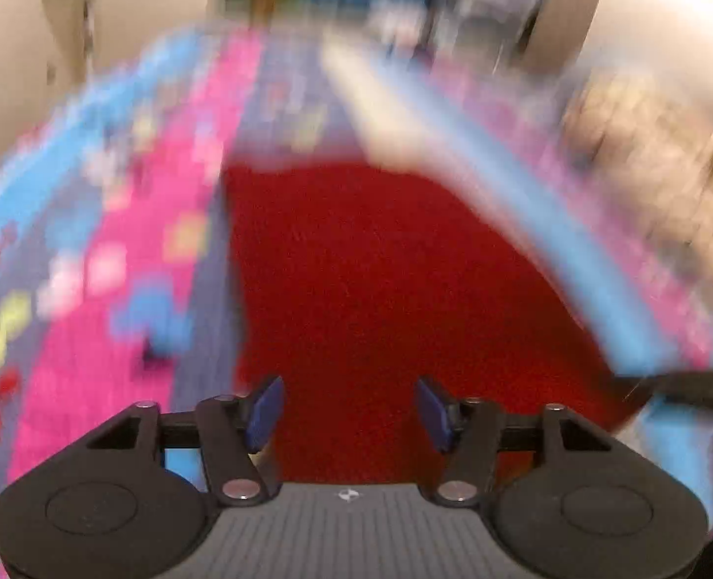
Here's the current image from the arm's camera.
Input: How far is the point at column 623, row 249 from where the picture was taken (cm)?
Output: approx. 56.3cm
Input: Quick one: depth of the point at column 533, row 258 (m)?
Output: approx. 0.419m
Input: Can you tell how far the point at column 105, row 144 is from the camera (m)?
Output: approx. 0.421m
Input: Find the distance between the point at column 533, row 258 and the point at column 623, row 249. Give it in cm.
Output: approx. 32.6cm
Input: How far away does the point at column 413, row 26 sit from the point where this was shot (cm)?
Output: approx. 168.5cm
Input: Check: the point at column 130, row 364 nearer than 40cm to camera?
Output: yes
